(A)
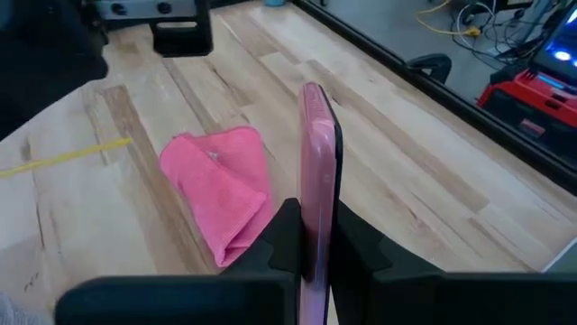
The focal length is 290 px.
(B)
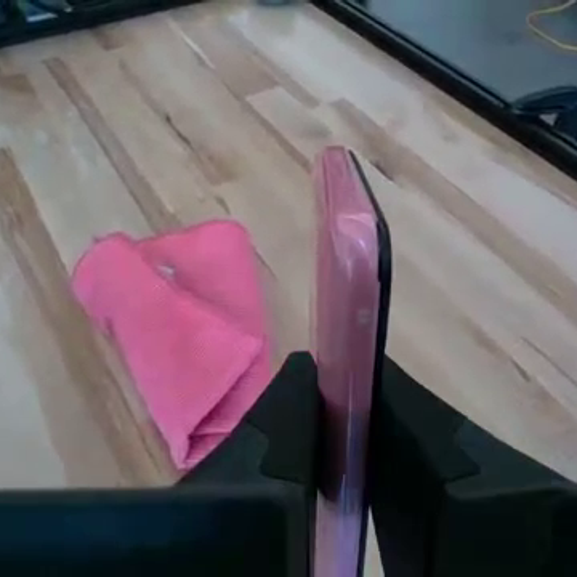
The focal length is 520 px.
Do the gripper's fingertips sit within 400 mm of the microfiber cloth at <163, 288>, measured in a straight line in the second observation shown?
yep
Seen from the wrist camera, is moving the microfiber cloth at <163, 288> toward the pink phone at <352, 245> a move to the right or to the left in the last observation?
right
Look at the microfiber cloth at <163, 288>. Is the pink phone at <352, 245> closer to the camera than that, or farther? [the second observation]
closer
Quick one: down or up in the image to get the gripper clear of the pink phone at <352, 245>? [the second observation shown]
down
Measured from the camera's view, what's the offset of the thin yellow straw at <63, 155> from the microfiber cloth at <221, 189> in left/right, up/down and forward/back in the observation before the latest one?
216 mm left, 36 mm up, 67 mm forward
